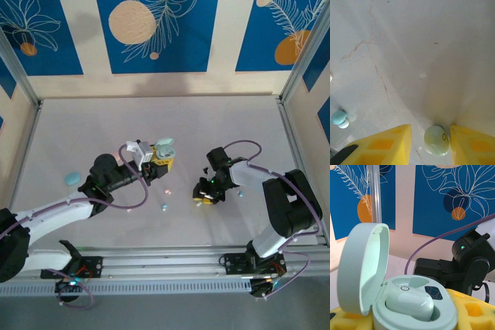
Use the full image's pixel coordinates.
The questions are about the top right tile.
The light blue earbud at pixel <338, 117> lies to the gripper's left.
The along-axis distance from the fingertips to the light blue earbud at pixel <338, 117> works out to 4.9 cm.
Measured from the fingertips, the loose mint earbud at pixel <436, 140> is 1.0 cm away.
